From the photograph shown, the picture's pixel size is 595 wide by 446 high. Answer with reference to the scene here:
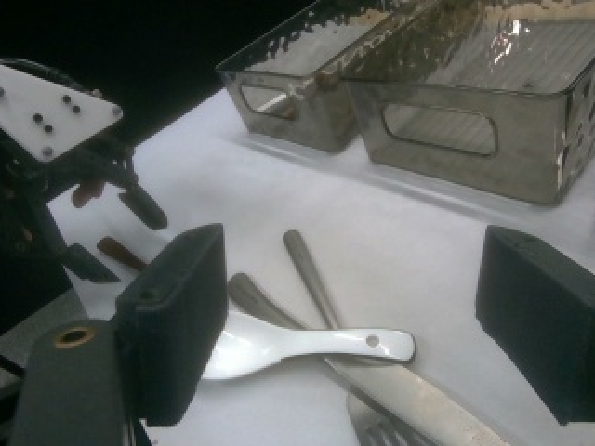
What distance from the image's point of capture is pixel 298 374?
21.8cm

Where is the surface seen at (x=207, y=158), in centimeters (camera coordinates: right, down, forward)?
(-9.8, -7.0, 44.9)

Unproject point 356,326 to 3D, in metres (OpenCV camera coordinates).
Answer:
(0.033, 0.058, 0.227)

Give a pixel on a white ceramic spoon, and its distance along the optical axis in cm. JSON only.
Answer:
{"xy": [294, 344], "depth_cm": 21.5}

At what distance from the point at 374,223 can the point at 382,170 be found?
6.1 centimetres

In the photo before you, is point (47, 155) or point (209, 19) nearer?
point (47, 155)

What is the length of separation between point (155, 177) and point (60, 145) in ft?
0.690

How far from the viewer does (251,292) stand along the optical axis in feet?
0.889

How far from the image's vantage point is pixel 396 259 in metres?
0.251

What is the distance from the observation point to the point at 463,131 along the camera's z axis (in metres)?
0.316

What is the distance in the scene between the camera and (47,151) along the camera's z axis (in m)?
0.251

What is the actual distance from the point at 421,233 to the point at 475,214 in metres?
0.036

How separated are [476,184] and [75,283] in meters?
0.338

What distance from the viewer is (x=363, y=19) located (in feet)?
1.726

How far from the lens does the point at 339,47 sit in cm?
51.5

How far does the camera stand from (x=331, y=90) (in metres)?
0.330

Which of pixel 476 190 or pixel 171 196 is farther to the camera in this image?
pixel 171 196

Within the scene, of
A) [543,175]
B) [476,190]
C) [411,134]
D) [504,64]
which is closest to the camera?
[543,175]
